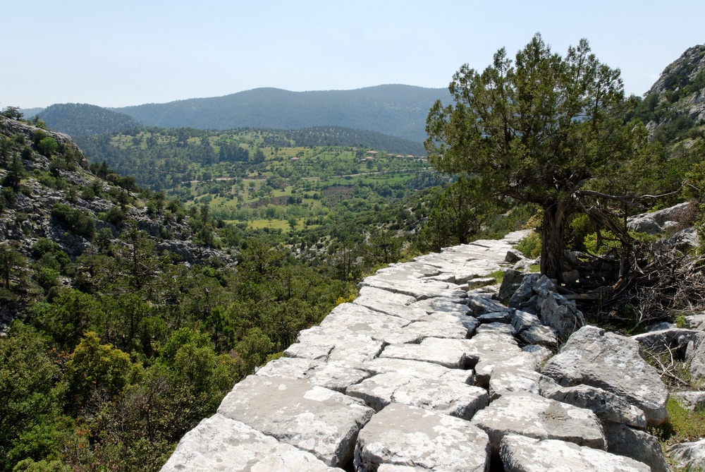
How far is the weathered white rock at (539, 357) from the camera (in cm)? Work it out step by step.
Edges: (523, 346), (544, 363)
True size ≈ 31.3 cm
Apparent size = √((544 − 523)² + (363 − 346)²) = 27 px
Focal length ≈ 410 px
Distance = focal length × true size / apparent size = 410 × 31.3 / 27 = 475.3 cm
